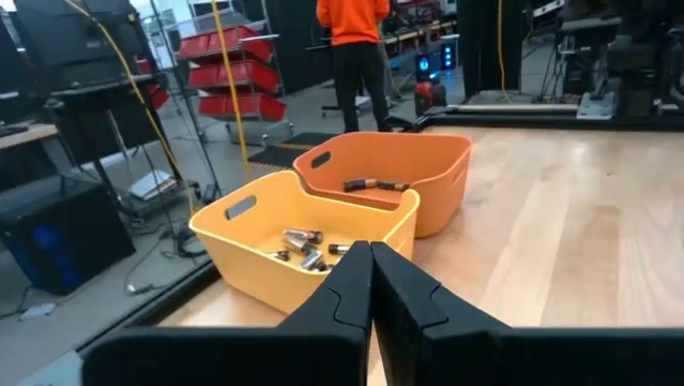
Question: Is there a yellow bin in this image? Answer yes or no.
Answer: yes

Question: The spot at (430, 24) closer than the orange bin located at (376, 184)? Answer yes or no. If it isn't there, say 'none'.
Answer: no

